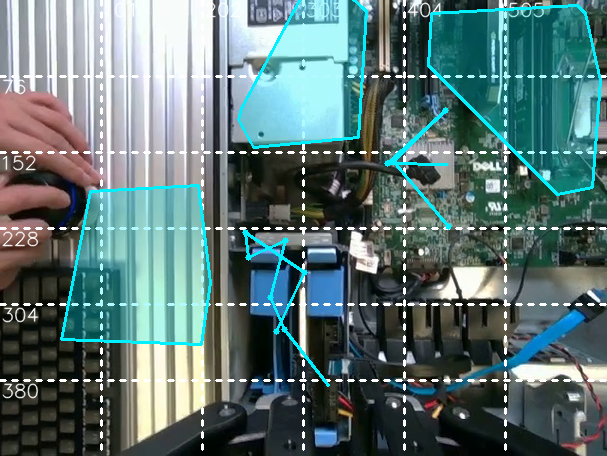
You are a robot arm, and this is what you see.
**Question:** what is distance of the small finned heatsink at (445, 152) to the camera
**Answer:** 0.336 metres.

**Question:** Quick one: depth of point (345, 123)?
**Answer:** 0.212 metres.

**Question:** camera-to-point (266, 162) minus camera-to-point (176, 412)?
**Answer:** -0.125 metres.

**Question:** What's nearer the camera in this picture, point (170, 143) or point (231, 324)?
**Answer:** Point (231, 324).

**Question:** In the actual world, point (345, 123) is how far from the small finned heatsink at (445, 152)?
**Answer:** 0.162 metres.

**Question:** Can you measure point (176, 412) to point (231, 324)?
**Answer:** 0.218 metres.

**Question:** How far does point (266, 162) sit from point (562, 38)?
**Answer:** 0.305 metres.

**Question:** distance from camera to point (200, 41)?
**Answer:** 0.382 metres.

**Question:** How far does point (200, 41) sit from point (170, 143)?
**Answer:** 0.110 metres.

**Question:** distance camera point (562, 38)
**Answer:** 0.339 metres.

